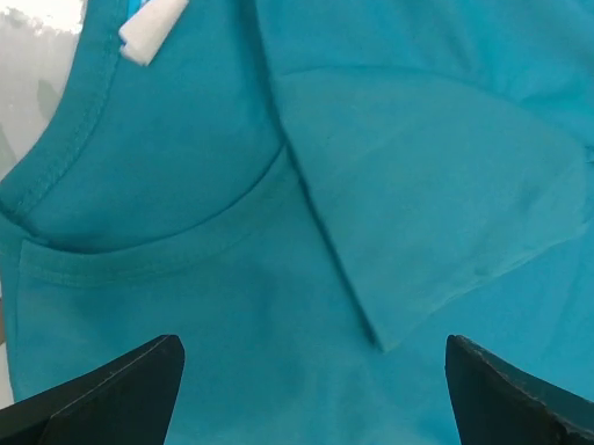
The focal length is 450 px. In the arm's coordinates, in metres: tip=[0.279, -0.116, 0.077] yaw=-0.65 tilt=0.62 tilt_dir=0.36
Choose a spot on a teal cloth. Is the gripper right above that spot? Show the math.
Teal cloth: at (343, 177)
Spot straight below the gripper: (265, 278)
Gap right in the picture ≈ 0.038 m
Gap up in the picture ≈ 0.045 m
Picture right, in the arm's axes = (cos(yaw), sin(yaw)) = (cos(-0.65), sin(-0.65)) = (0.796, -0.605)
Picture up, in the arm's axes = (-sin(yaw), cos(yaw)) = (0.605, 0.796)
Move = gap right * picture right + gap up * picture up = 0.038 * (0.796, -0.605) + 0.045 * (0.605, 0.796) = (0.057, 0.013) m
New position = tip + move = (0.279, -0.116) + (0.057, 0.013) = (0.336, -0.103) m
Distance to move = sqrt(0.057^2 + 0.013^2) = 0.058 m
Lined up (within 0.02 m)? 0.058 >= 0.02, so no
